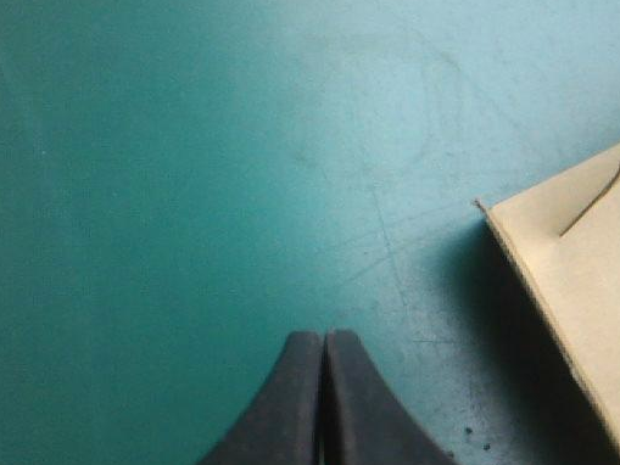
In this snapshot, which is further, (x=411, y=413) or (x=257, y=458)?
(x=411, y=413)

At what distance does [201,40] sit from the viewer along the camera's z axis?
1.028 feet

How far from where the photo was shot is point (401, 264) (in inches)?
11.27

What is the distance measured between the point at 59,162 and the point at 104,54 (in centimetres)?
6.2

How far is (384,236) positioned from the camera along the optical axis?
11.38 inches

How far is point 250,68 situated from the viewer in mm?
309

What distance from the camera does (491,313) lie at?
27.9 cm

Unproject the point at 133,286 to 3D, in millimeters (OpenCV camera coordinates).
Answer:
(-86, 26, 296)

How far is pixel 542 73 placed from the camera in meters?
0.295

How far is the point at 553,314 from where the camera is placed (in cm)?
27.5

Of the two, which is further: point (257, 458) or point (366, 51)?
point (366, 51)

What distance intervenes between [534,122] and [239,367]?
7.25 inches

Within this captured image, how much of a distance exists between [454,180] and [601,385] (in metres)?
0.112

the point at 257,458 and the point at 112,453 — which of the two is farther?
the point at 112,453

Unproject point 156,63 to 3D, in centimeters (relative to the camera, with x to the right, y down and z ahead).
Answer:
(-8.0, -8.8, 31.3)

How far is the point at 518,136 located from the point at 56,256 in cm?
23.4

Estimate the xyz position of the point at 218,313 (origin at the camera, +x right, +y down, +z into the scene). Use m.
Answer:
(-0.044, 0.039, 0.290)

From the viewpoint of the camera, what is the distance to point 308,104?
0.994ft

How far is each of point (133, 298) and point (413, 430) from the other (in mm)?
235

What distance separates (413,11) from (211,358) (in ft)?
0.657

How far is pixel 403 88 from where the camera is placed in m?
0.300
